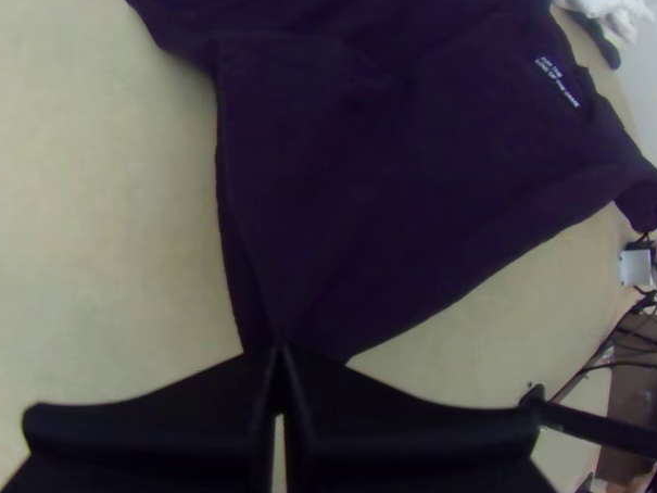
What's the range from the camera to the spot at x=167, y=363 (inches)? 8.5 inches or so.
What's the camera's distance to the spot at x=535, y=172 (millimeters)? Roughly 295 millimeters.
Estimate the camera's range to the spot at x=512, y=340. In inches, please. It's 13.4 inches away.
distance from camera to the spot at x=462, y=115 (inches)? That's 11.4 inches.
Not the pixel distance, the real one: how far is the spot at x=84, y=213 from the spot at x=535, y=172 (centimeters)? About 35.6 centimeters apart.
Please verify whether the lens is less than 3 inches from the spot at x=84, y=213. nope
